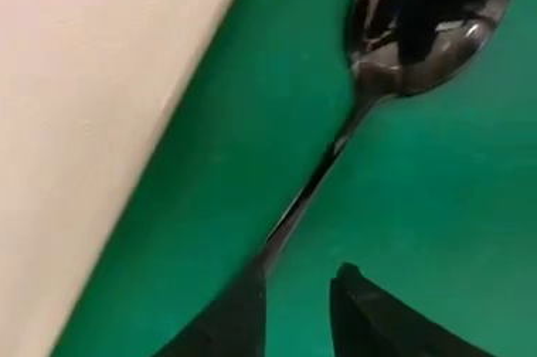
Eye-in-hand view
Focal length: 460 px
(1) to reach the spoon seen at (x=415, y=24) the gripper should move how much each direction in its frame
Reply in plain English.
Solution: Estimate: 3.4 cm right, 6.0 cm up and 5.0 cm forward.
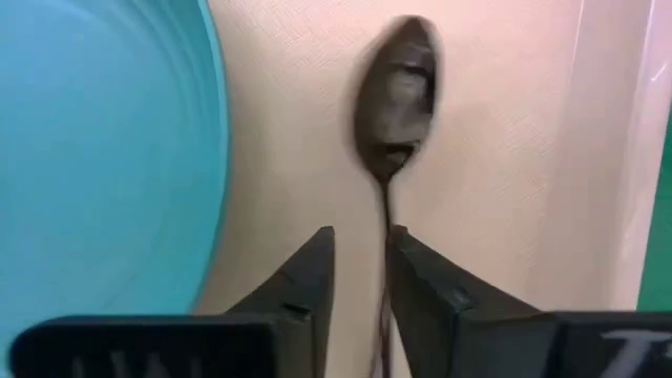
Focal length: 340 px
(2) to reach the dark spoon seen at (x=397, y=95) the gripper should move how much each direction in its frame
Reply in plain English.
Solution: Estimate: 1.2 cm right, 4.4 cm up and 3.0 cm forward.
